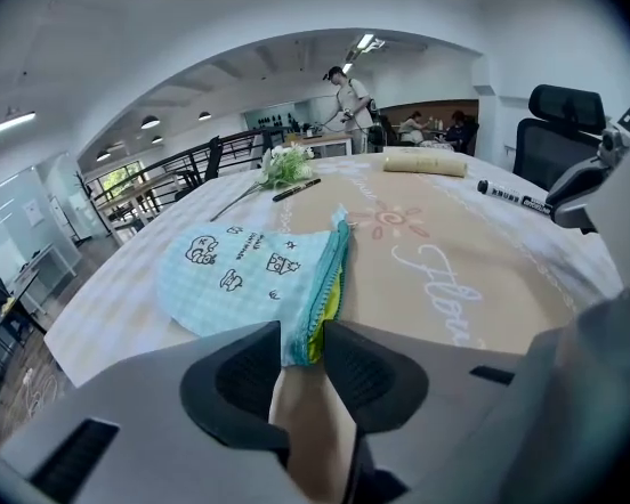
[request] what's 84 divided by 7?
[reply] 12
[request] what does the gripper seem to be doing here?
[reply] handling a zipped pouch
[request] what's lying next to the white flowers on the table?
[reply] a dark pen is lying next to the white flowers.
[request] What's the camera depth reading for the pencil pouch @ (240, 275) (millimetres)?
[reply] I'd say 147 mm.
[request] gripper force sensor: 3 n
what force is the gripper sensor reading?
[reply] 3 n
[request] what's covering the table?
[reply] a checked cloth with a printed tan section
